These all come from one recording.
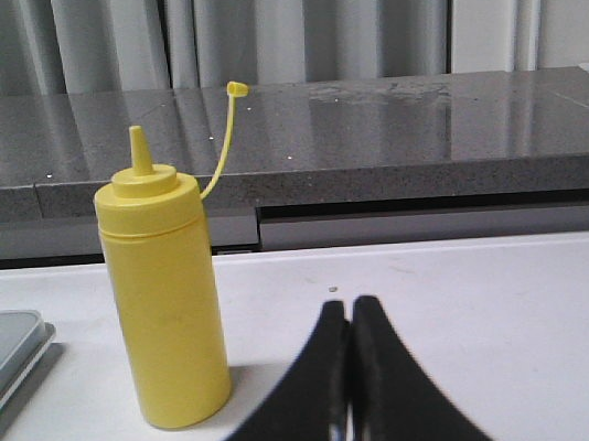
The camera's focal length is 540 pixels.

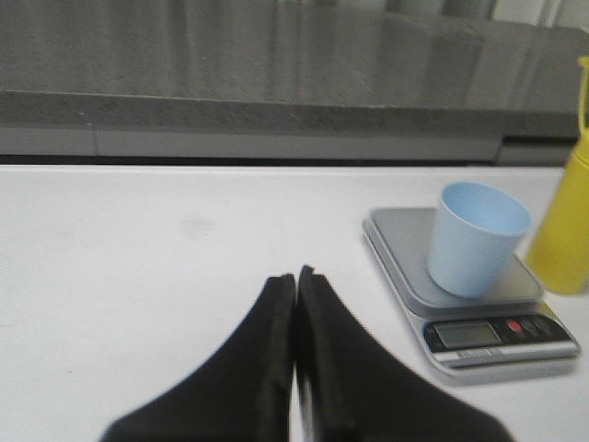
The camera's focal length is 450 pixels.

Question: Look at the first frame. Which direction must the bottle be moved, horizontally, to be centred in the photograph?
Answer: right

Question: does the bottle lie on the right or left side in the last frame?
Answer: right

